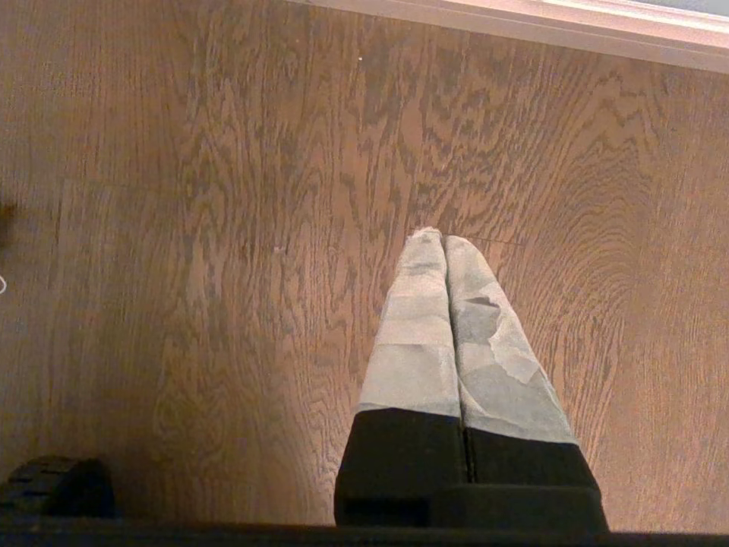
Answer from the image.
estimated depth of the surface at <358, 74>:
52 cm
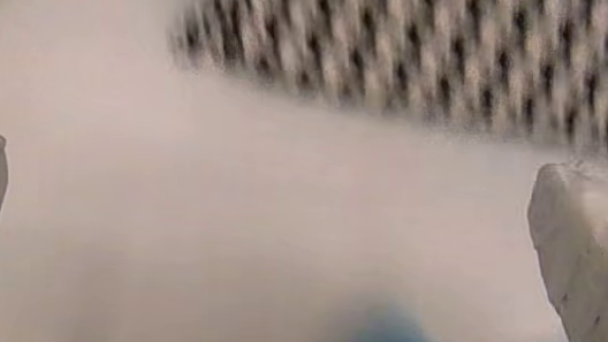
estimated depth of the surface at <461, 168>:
43 cm
